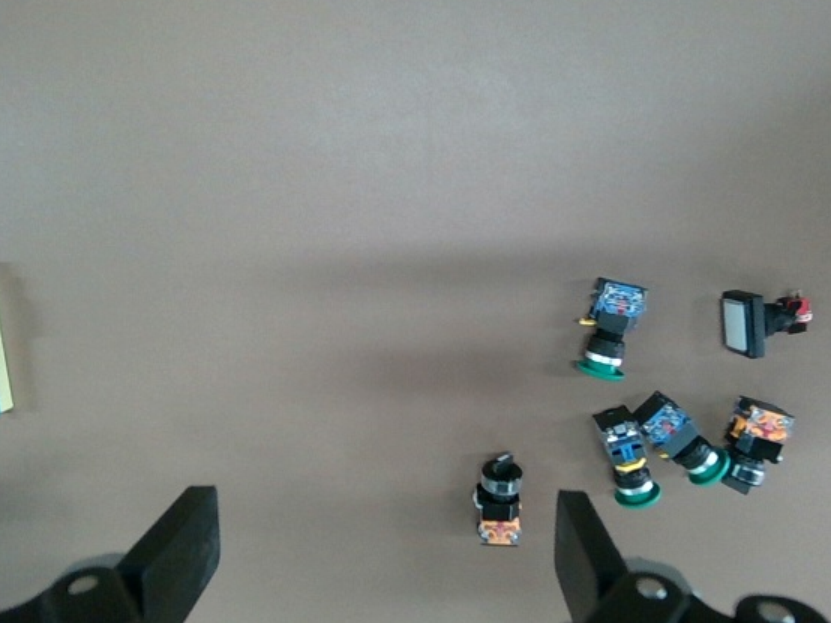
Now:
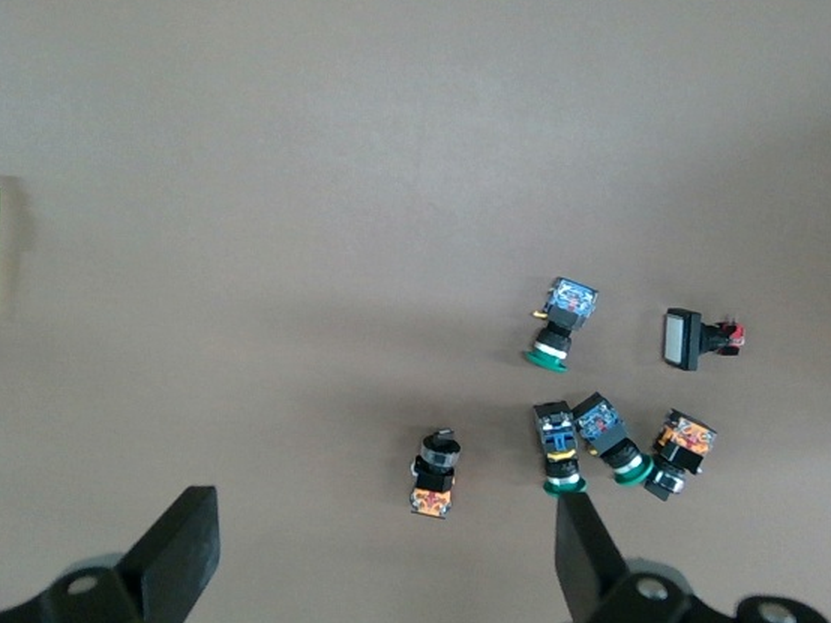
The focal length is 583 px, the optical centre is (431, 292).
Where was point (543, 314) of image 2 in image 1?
[591, 321]
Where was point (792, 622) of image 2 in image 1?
on the gripper
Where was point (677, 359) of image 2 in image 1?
[741, 346]
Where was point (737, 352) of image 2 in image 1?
[804, 328]
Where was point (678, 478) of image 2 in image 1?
[758, 469]
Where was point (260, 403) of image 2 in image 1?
[304, 455]
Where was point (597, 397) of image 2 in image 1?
[659, 396]
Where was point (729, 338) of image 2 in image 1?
[795, 315]
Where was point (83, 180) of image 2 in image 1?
[77, 255]
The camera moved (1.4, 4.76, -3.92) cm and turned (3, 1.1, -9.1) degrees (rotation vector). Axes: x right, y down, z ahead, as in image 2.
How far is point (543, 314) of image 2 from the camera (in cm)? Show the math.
Same point in image 1: (591, 321)
Lens distortion: small
With the camera's turn undone = (591, 321) rotated by (-3, -1.1, 9.1) degrees = (571, 375)
Disparity in y = 375 - 314 = 61 px
Pixels from centre = 375 - 292 = 83 px
Depth = (focal length * move down - pixels from centre * move ahead) / disparity = (583 * 4.76 - 83 * (-3.92)) / 61 = (2775.08 - (-325.36)) / 61 = 3100.44 / 61 = 50.8 cm
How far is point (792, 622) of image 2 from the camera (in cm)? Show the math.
Same point in image 1: it moves with the camera, so can't triangulate
Depth: about 9.3 cm
